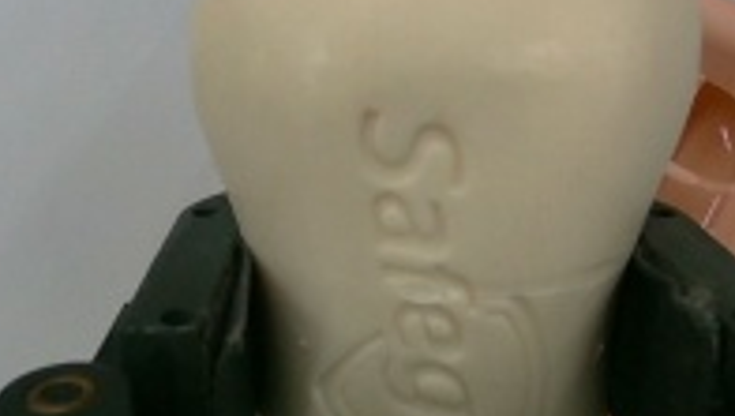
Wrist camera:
Input: Find a cream soap bar. Give the pixel, then the depth in millimetres. It may not be in the frame, in which case answer "not visible".
Output: [448, 211], 74mm
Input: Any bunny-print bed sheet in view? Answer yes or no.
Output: no
Input: How far off is the spot at [181, 301] from whoever took this picture, in millimetres? Digits only.
Output: 77
